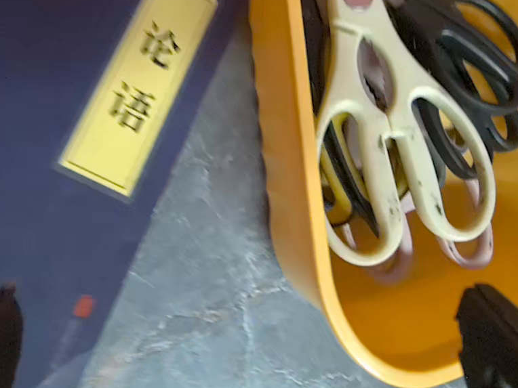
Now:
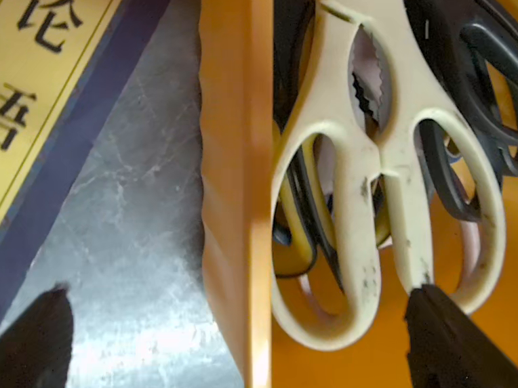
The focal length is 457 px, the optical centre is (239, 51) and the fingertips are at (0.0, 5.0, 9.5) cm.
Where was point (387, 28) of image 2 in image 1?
[381, 37]
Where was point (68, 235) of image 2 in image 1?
[172, 207]
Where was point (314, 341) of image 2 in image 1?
[359, 259]
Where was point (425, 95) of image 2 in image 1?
[415, 78]
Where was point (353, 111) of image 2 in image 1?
[365, 93]
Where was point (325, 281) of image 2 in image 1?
[361, 228]
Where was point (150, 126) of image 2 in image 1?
[223, 127]
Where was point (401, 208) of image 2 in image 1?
[410, 158]
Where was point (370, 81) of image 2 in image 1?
[377, 82]
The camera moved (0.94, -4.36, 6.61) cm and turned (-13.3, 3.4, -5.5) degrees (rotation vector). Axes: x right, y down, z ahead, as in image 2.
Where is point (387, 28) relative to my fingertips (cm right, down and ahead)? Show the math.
Same point in image 1: (381, 37)
Lens distortion: small
With the camera's turn undone = (381, 37) rotated by (13.3, -3.4, 5.5) degrees = (361, -58)
Parallax in y = -58 - 28 = -86 px
Pixels from centre = -58 - 51 = -109 px
Depth = (focal length * move down - pixels from centre * move ahead) / parallax = (457 * (-4.36) - (-109) * 6.61) / (-86) = (-1992.52 - (-720.49)) / (-86) = -1272.03 / (-86) = 14.8 cm
Right of the camera = (x - centre x) * depth / focal length = (387 - 239) * 14.8 / 457 = 4.8 cm
Down from the camera = (y - centre y) * depth / focal length = (28 - 51) * 14.8 / 457 = -0.7 cm
Offset = (right, down, depth) - fingertips = (4.8, -0.7, 14.8) - (0.0, 5.0, 9.5) = (4.8, -5.7, 5.3) cm
Between the fingers? no
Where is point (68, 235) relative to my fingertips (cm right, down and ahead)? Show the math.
Same point in image 1: (172, 207)
Lens distortion: small
With the camera's turn undone = (172, 207) rotated by (13.3, -3.4, 5.5) degrees = (139, 89)
Parallax in y = 89 - 235 = -146 px
Pixels from centre = 89 - 51 = 38 px
Depth = (focal length * move down - pixels from centre * move ahead) / parallax = (457 * (-4.36) - 38 * 6.61) / (-146) = (-1992.52 - 251.18) / (-146) = -2243.7 / (-146) = 15.4 cm
Right of the camera: about -5.7 cm
Down from the camera: about 5.8 cm
Offset = (right, down, depth) - fingertips = (-5.7, 5.8, 15.4) - (0.0, 5.0, 9.5) = (-5.7, 0.8, 5.9) cm
Between the fingers? no
